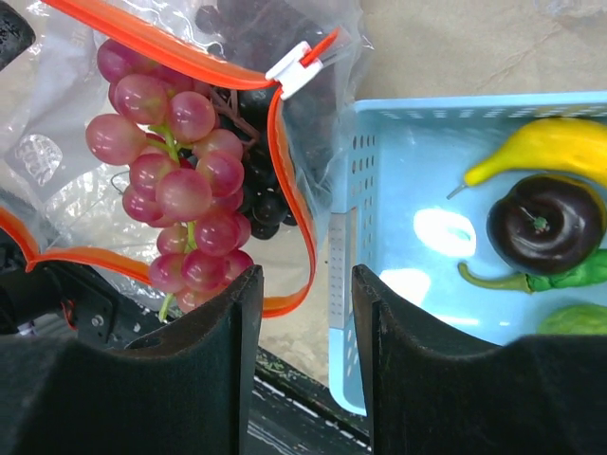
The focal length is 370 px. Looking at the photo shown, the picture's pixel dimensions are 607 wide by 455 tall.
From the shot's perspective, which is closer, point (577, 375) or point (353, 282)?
point (577, 375)

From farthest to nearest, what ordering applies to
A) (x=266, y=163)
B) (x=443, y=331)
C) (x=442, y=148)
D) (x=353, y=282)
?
1. (x=442, y=148)
2. (x=266, y=163)
3. (x=353, y=282)
4. (x=443, y=331)

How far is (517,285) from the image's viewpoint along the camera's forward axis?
0.881 feet

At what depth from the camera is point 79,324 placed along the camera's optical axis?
459 mm

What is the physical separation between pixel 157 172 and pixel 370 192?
0.569 ft

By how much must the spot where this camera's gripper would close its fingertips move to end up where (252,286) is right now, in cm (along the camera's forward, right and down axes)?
(-2.9, -1.7, 0.2)

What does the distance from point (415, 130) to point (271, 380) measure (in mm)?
284

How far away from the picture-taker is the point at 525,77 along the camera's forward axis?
245 mm

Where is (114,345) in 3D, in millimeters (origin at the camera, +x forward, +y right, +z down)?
(454, -240, 139)

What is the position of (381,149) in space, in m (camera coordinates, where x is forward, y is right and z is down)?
(0.286, 0.055, -0.064)

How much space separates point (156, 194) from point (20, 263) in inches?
18.53

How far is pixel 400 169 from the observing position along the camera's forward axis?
28.5 centimetres

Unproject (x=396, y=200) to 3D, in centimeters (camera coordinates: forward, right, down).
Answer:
(29.3, 6.8, -2.5)

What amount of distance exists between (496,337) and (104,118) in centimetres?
30.0

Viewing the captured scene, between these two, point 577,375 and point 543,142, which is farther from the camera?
point 543,142

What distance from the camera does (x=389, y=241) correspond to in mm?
304

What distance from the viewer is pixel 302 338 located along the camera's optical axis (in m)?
0.362

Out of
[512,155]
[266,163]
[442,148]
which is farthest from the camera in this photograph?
[442,148]

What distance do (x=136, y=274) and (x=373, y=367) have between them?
13.3cm

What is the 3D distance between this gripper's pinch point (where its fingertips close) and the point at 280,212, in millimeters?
45

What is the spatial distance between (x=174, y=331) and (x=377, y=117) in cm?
19.7

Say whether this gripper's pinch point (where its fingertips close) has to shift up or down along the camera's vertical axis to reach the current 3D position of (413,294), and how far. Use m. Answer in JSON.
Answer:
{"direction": "down", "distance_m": 0.035}

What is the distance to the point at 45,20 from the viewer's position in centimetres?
14.1

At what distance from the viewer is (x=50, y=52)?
0.151m

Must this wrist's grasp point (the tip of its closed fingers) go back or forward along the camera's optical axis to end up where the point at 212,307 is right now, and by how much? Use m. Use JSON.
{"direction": "back", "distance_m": 0.052}

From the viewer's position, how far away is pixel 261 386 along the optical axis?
0.393 meters

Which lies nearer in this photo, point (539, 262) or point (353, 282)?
point (353, 282)
